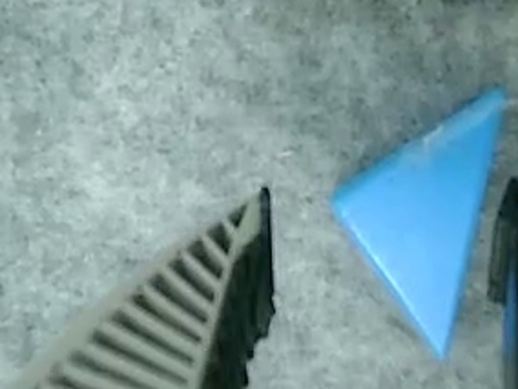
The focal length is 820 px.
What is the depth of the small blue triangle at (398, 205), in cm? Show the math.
True span ≈ 2.4 cm
Endpoints: (338, 190), (478, 225)
Span in pixels = √((478 − 338)² + (225 − 190)²) = 144 px
Distance from the camera = focal length × true span / span in pixels = 820 × 2.4 / 144 = 13.7 cm
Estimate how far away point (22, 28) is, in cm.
13.9
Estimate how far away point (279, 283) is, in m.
0.150
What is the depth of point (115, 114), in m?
0.142
